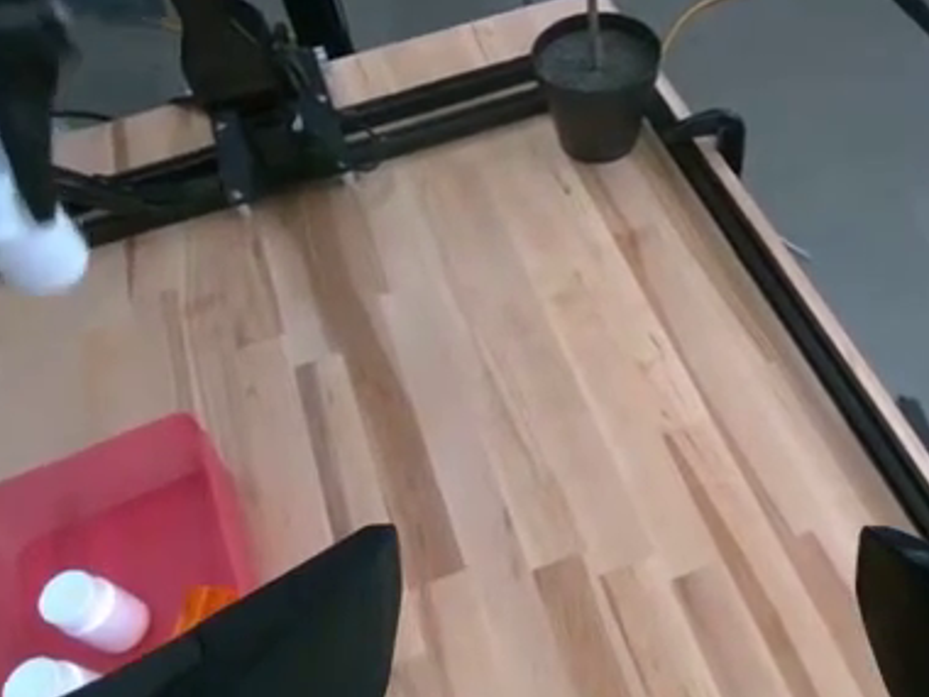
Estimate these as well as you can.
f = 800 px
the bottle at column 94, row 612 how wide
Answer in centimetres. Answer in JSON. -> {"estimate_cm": 4.0}
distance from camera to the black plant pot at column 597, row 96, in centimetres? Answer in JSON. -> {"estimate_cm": 71.3}
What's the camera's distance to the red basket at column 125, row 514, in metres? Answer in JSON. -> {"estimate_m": 0.623}
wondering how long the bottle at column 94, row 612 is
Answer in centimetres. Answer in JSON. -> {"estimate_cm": 7.4}
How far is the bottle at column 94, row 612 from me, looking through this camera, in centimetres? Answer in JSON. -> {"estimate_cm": 52.3}
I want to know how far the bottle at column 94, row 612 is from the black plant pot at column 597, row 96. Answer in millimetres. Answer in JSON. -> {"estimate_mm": 573}
